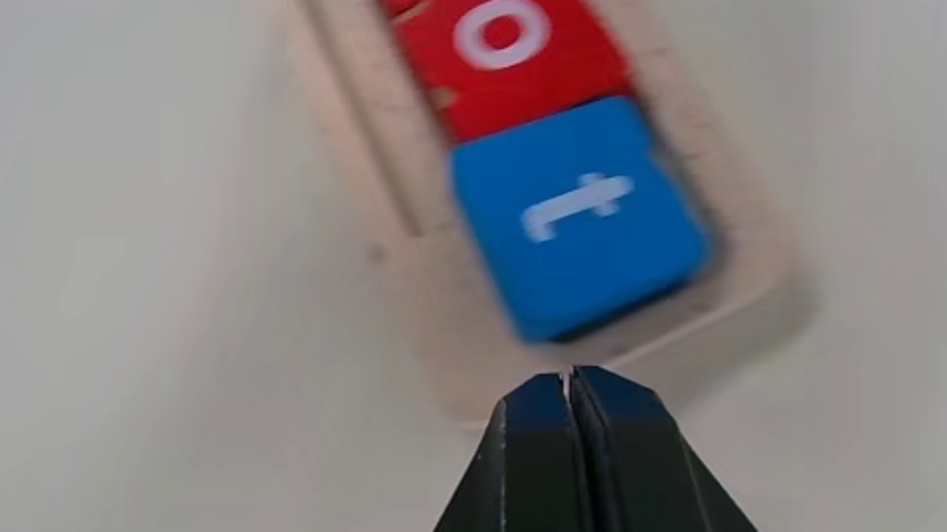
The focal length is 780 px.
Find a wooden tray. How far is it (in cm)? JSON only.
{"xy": [374, 113], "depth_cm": 13.7}
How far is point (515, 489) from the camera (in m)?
0.070
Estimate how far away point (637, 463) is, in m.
0.072
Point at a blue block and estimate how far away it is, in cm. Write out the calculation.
Pixel: (586, 232)
Opposite edges: (485, 254), (663, 174)
Apparent size = sqrt((663 - 485)^2 + (254 - 174)^2) = 195 px
Physical size ≈ 3.1 cm
Depth = focal length * physical size / apparent size = 780 * 3.1 / 195 = 12.4 cm
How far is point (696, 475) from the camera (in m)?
0.074
